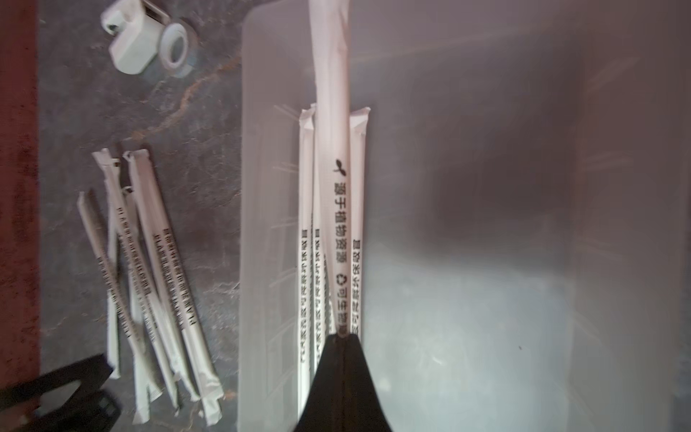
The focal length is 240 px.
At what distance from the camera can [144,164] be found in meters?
0.254

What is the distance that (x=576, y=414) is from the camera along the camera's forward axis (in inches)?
4.99

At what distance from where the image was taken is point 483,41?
0.137 m

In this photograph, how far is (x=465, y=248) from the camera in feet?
0.474

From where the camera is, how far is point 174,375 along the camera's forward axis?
0.810 feet

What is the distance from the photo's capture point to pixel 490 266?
140mm

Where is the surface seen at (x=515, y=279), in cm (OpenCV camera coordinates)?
(9.8, 3.5, 13.5)

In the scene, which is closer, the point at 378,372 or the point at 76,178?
the point at 378,372

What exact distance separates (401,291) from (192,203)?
0.681 feet

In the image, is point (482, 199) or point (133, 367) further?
point (133, 367)

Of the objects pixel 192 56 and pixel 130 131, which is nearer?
pixel 192 56

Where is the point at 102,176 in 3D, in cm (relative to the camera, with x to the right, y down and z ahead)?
(-29.0, -4.1, 29.4)

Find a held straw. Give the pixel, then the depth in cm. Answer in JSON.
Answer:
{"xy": [330, 111], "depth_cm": 8.6}

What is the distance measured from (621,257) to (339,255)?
14.2cm

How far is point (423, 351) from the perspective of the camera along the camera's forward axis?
154mm

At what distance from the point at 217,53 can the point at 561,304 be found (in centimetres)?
30.5

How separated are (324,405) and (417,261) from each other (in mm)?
108

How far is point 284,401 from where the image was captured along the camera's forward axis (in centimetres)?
18.0
